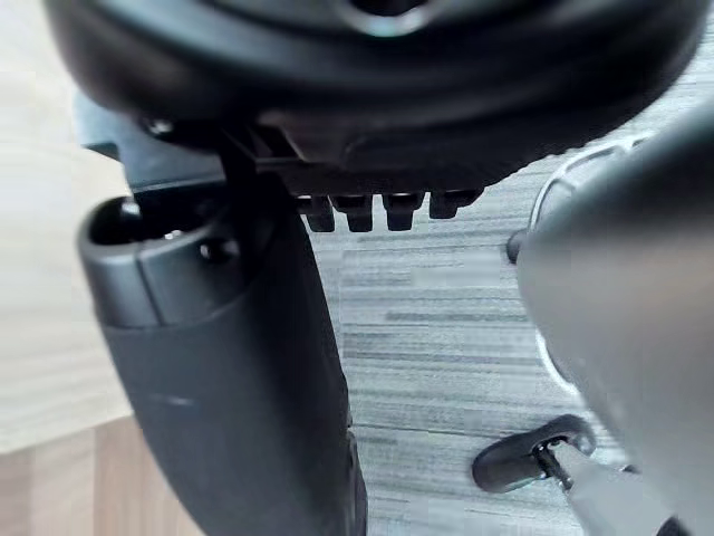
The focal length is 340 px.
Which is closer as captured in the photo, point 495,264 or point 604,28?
point 604,28

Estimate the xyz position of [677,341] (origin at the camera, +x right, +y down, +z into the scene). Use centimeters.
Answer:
(9.7, 2.1, 10.3)

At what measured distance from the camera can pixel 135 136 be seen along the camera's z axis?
0.049 m

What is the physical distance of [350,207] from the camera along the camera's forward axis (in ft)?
0.352

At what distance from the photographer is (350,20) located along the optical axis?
0.123 feet

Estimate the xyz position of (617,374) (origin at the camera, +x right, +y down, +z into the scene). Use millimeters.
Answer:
(95, 38, 125)

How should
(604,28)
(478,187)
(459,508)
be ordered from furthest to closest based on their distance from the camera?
1. (459,508)
2. (478,187)
3. (604,28)

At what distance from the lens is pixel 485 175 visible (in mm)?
72

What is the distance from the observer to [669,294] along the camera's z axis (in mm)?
105

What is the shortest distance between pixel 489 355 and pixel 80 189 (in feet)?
1.860

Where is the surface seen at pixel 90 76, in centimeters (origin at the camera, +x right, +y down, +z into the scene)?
(-3.6, -2.6, 4.4)

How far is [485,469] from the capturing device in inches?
21.33

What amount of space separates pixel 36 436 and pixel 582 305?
35.0 cm

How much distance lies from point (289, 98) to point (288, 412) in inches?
2.00

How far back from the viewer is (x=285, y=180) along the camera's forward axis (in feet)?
0.227

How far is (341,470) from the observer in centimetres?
7.8

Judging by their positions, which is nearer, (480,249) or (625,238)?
(625,238)

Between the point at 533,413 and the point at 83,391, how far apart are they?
0.586 m

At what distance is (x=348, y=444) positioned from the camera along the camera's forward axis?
3.53 inches

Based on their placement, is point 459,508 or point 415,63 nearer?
point 415,63

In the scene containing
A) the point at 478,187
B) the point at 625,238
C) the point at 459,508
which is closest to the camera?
the point at 478,187

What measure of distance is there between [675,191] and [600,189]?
3.3 centimetres

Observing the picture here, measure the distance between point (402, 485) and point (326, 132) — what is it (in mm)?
658
